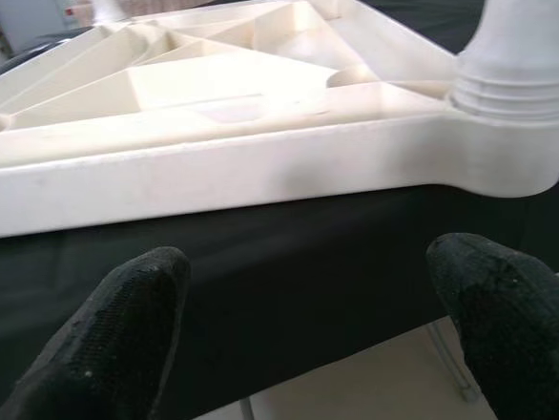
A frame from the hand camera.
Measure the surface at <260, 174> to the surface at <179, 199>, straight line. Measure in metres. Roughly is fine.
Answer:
around 0.04 m
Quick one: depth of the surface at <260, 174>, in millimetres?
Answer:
around 201 mm
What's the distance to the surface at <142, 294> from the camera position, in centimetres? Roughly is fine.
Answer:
around 8 cm
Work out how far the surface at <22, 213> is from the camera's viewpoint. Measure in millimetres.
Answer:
around 200 mm
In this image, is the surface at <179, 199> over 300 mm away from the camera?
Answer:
nope
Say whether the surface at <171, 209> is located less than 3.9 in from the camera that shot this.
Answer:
nope
